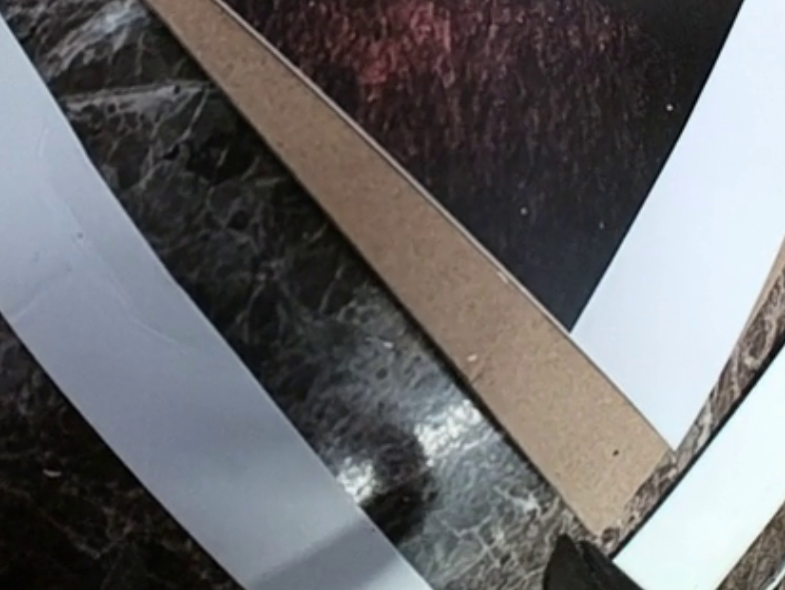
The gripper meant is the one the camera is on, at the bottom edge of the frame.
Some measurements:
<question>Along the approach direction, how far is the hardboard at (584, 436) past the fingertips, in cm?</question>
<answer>Something like 3.2 cm.</answer>
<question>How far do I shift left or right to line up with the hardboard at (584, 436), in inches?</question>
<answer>Roughly 1.9 in to the right.</answer>
